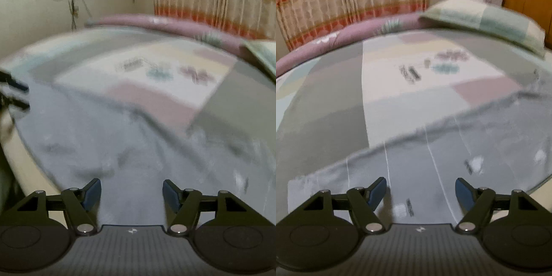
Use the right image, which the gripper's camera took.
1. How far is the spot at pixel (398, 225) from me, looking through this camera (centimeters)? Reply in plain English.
That's 6.1 cm.
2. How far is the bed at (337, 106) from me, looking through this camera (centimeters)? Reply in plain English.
That's 29.1 cm.
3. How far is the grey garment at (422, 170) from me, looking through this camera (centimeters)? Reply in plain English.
That's 17.7 cm.
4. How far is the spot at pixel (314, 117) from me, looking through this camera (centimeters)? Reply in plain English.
That's 28.0 cm.
